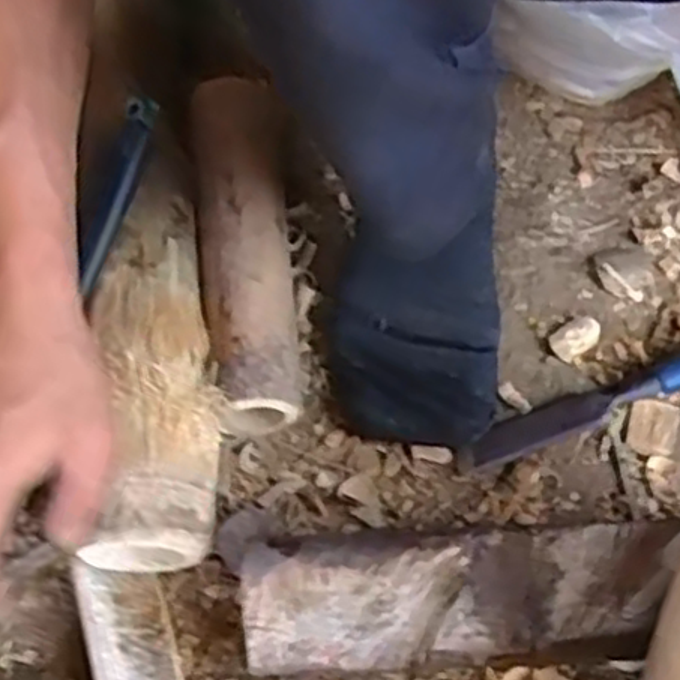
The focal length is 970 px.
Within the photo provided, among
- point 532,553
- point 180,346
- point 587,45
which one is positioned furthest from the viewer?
point 587,45

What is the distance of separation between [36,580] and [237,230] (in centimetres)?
22.5

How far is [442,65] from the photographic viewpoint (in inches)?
16.28

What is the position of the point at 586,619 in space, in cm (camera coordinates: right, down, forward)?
(12.2, 13.8, 45.8)

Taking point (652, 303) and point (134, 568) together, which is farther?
point (652, 303)

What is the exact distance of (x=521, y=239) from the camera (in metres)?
0.625

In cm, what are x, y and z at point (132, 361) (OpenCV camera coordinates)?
(-10.5, 1.2, 50.2)

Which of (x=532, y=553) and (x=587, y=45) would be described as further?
(x=587, y=45)

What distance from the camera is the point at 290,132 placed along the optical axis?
0.645 m

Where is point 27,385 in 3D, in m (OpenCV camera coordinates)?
(-0.126, 0.020, 0.401)

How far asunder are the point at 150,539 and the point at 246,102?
297mm

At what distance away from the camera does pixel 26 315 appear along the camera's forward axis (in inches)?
15.77

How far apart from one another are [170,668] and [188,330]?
0.181 meters

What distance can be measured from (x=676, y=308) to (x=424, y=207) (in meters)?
0.220

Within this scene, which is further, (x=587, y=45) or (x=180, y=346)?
(x=587, y=45)

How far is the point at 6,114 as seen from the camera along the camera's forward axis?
0.402m

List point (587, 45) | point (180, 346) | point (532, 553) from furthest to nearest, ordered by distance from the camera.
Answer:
point (587, 45) > point (180, 346) > point (532, 553)

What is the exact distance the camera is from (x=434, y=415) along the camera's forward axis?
0.553m

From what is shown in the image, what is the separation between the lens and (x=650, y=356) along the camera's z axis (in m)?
0.588

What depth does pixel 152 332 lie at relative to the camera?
515 millimetres

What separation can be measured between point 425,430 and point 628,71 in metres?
0.260

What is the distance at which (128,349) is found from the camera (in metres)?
0.506

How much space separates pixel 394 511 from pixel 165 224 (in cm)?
20.4
